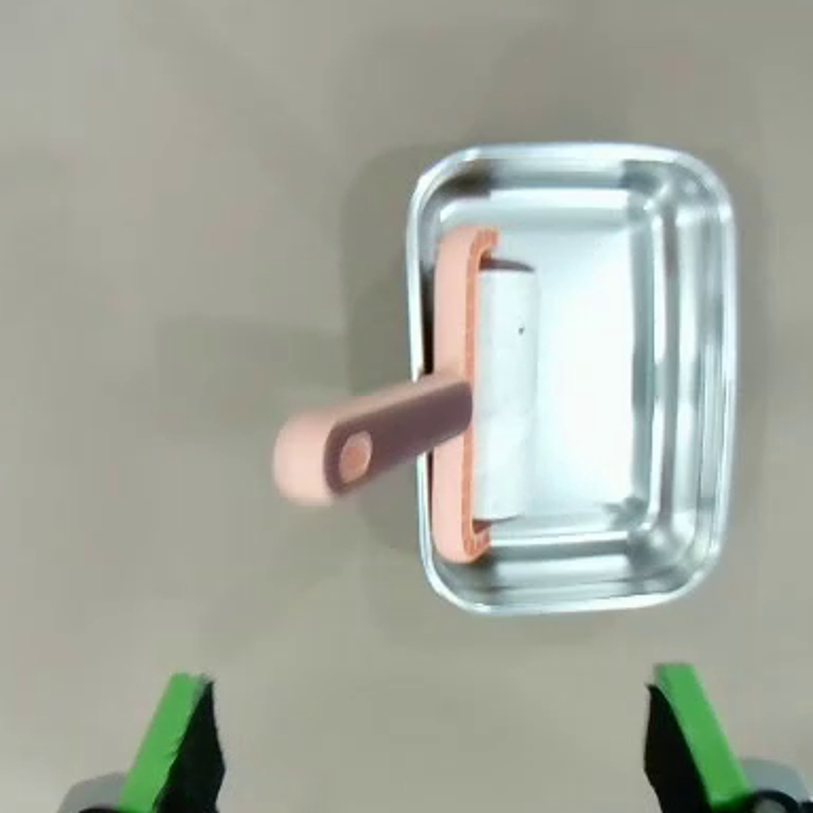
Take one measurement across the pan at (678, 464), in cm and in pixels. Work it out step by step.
True size ≈ 18.3 cm
Edges: (571, 145), (571, 608)
Apparent size = 608 − 145 = 463 px
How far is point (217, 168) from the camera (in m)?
0.313
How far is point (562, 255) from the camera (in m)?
0.330
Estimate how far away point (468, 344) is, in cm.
28.2
